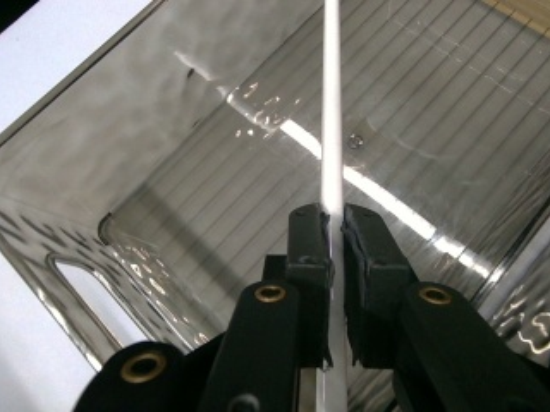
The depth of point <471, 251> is 17.0 cm.
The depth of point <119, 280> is 19.7 cm.
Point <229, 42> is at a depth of 18.9 cm.
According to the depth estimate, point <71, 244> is 17.1 cm from the camera.
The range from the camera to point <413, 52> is 20.4 cm.
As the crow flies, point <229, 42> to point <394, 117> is 9.3 cm.
